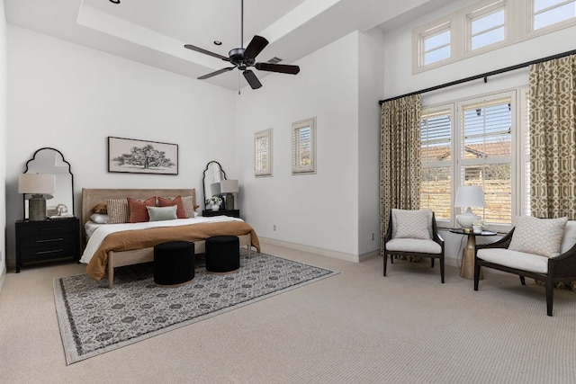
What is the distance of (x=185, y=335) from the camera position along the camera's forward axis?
91.9 inches

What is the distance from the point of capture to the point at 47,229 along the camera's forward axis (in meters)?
4.32

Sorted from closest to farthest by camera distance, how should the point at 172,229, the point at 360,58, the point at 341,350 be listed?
the point at 341,350 < the point at 172,229 < the point at 360,58

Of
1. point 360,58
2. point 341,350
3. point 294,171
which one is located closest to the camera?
point 341,350

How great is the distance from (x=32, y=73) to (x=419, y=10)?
609cm

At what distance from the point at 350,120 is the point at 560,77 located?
2.54 m

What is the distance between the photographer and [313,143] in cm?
538

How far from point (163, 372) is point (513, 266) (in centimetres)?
331

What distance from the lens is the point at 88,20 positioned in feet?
14.7

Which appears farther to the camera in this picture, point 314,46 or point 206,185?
point 206,185

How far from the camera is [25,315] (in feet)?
8.86

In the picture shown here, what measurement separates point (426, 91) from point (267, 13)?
274 cm

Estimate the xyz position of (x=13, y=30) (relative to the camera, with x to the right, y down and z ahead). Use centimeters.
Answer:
(-415, -245, 444)

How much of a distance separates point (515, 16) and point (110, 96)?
251 inches

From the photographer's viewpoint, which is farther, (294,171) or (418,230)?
(294,171)

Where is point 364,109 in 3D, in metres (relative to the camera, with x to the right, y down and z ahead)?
(1.24, -1.35, 4.80)

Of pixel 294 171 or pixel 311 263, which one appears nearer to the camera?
pixel 311 263

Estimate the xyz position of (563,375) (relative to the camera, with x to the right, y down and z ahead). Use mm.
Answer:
(1713, 1140, 1822)

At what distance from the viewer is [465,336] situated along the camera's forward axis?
231 centimetres

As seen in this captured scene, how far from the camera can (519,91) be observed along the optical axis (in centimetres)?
375

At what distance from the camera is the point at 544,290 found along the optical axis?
3320 millimetres

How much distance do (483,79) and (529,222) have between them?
202 centimetres

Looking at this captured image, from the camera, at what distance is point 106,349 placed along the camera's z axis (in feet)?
6.97
